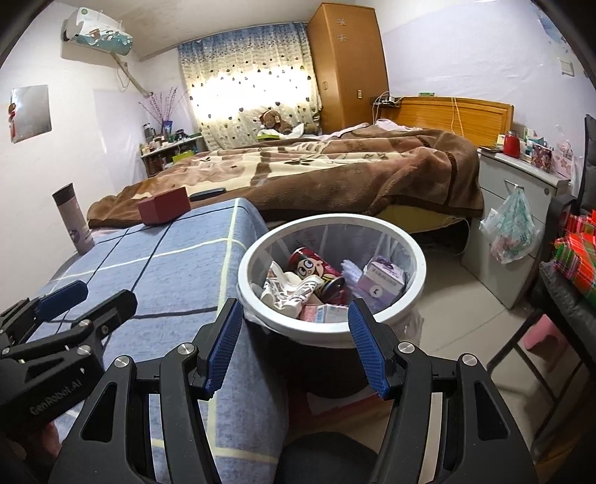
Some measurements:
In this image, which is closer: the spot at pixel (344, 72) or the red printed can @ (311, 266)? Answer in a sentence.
Out of the spot at pixel (344, 72) and the red printed can @ (311, 266), closest to the camera is the red printed can @ (311, 266).

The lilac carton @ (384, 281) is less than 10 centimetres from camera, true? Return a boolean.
False

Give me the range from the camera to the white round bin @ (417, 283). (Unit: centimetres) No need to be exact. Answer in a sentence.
The white round bin @ (417, 283) appears at a camera distance of 22 centimetres.

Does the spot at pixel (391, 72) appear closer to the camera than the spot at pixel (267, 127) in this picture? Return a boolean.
True

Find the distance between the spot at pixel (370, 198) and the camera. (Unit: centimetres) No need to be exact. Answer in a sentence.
The z-distance from the camera to the spot at pixel (370, 198) is 71 centimetres.

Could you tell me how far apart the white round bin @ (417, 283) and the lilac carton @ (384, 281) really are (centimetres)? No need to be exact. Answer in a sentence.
Measured point to point, the white round bin @ (417, 283) and the lilac carton @ (384, 281) are 4 centimetres apart.

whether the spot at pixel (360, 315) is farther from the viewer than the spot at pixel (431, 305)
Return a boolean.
False

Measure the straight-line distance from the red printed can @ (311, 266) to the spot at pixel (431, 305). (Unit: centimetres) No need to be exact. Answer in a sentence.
The actual distance between the red printed can @ (311, 266) and the spot at pixel (431, 305) is close to 69 centimetres.

